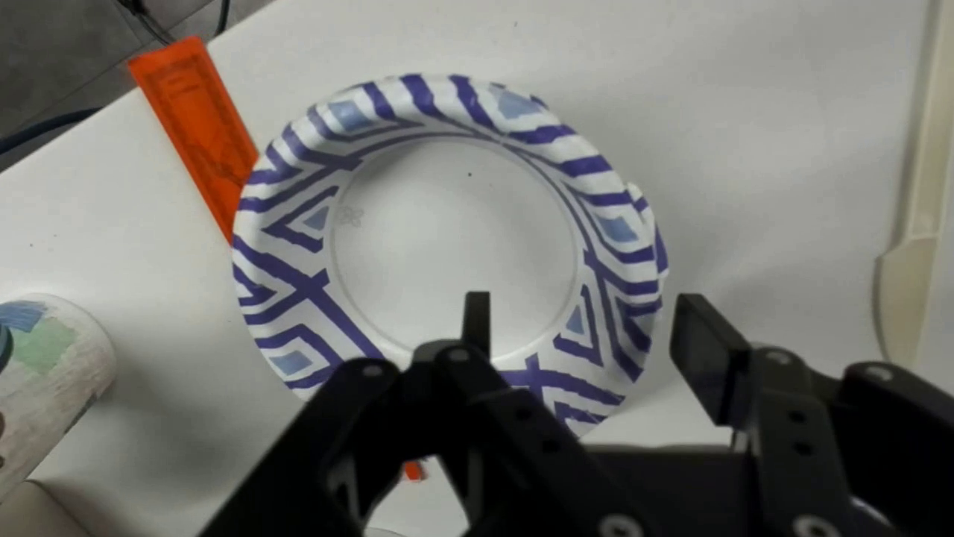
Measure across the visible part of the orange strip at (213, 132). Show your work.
Real size: about 2.9 cm
Edge pixels: (177, 153), (240, 117)
Size in the image = sqrt((240 - 177)^2 + (153 - 117)^2) = 73 px
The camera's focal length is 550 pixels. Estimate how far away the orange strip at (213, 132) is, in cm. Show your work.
Distance = focal length * real size / size in the image = 550 * 2.9 / 73 = 21.8 cm
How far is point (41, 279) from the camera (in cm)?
25.5
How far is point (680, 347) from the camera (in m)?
0.16
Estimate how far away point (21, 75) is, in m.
1.09
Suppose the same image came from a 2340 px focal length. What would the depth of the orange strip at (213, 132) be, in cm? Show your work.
Distance = focal length * real size / size in the image = 2340 * 2.9 / 73 = 93.0 cm
